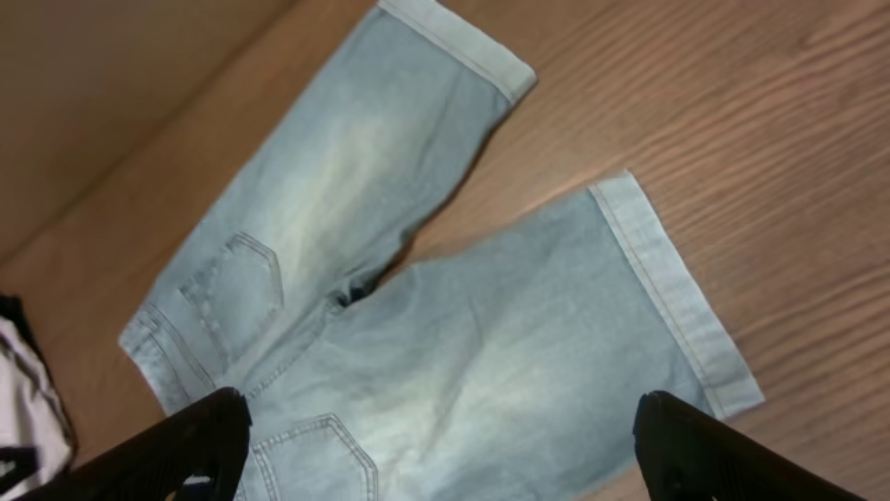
how long the hem at pixel (705, 343) is? No need to be exact. Say it as you would aloud. Eight inches
Can you tell whether the hem at pixel (705, 343) is broader than 2 inches? Write 1 for yes and 0 for no. 0
ok so the denim at pixel (442, 384) and the hem at pixel (705, 343), which one is further away from the camera in this shot The denim
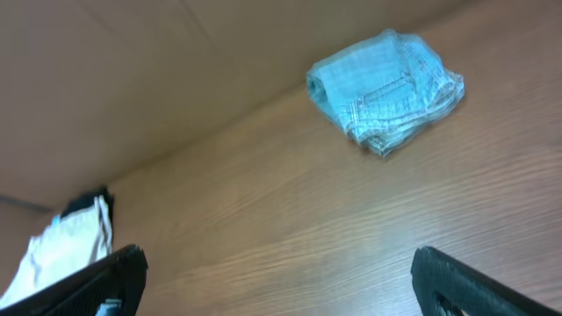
Can you tell whether the denim at pixel (385, 90) is broader than 4.9 inches? Write 1 for yes and 0 for no. 1
